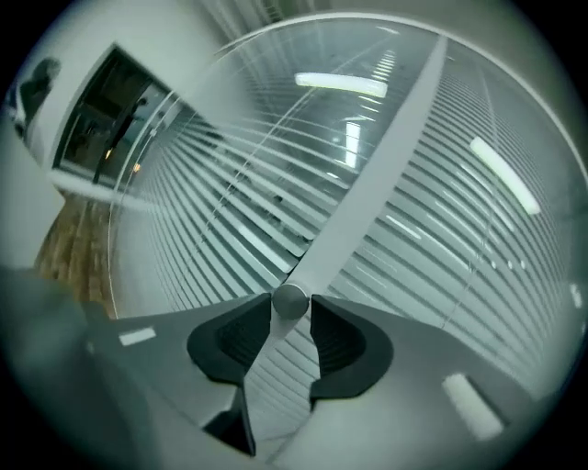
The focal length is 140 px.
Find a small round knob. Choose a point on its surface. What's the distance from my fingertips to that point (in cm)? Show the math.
Where the fingertips would meet: pixel (285, 296), depth ≈ 10.7 cm
Small round knob: pixel (290, 299), depth ≈ 8.9 cm
Ahead = object depth - fingertip depth = 8.9 - 10.7 = -1.8 cm
Right of the fingertips ≈ 0.5 cm
Down from the fingertips ≈ -0.7 cm
Distance = sqrt(ahead^2 + right^2 + down^2) = sqrt((-1.8)^2 + 0.5^2 + (-0.7)^2) = 2.0 cm
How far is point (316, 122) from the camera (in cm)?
17.1
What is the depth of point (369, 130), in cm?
14.4
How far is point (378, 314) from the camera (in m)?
0.05
